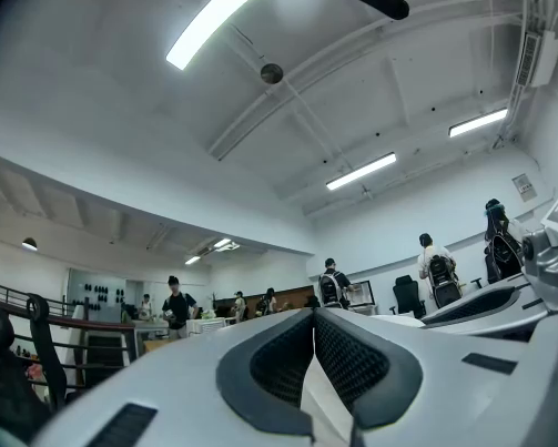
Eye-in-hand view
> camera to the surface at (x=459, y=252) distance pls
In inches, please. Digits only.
78.5
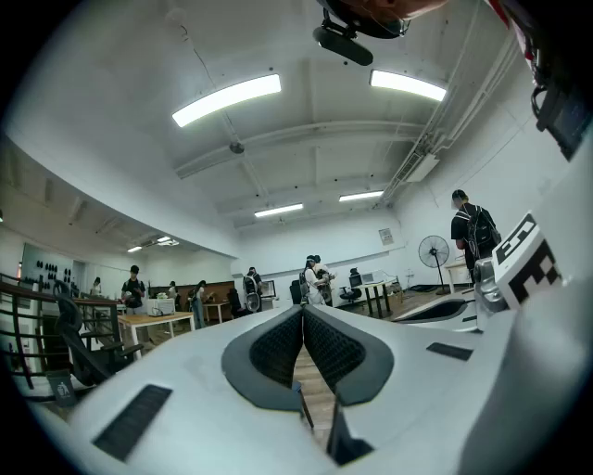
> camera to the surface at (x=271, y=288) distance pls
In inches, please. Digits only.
147.2
